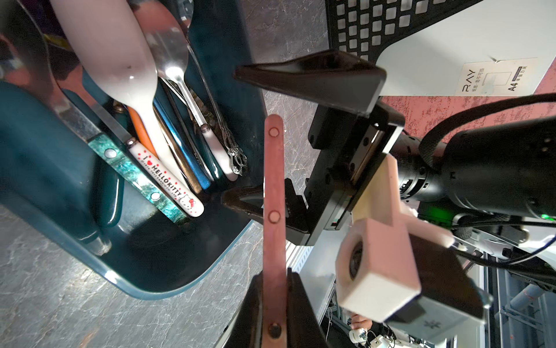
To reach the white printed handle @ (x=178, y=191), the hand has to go left.
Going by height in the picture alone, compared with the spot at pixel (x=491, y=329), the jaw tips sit higher.
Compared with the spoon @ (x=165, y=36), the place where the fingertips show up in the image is lower.
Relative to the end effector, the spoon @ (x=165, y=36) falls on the left.
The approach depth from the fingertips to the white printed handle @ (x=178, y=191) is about 3.4 inches.
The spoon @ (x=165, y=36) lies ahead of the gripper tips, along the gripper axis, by 4.0 inches.
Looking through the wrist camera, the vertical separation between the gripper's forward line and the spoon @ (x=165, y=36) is 4.2 inches up.
